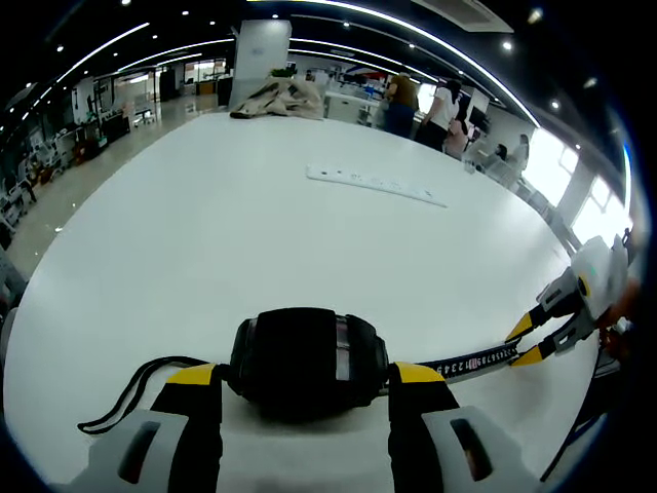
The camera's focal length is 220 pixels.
Distance of the case at (x=309, y=344) from the lens (millimetres)? Answer in JSON.
Answer:
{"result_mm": 83}
For this image, determine the depth of the spot at (x=233, y=225). Report lengths in millimetres. Answer in JSON.
Answer:
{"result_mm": 246}
I'd like the distance from the camera to the spot at (x=362, y=113). Report lengths in millimetres. Answer in JSON.
Answer:
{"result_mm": 2416}
In terms of distance to the camera, which is greater: the spot at (x=152, y=165) or the spot at (x=314, y=125)? Answer in JSON.
Answer:
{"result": "spot at (x=314, y=125)"}
Who's farther from the camera here, the spot at (x=233, y=135) or the spot at (x=430, y=359)? Answer in JSON.
Answer:
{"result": "spot at (x=233, y=135)"}
Distance from the case at (x=309, y=344) to the spot at (x=233, y=225) (millimetres)? Answer in JSON.
Answer:
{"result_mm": 204}
Give the depth of the spot at (x=159, y=294) relative to the camera. Report lengths in millimetres. Answer in JSON.
Answer:
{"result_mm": 169}
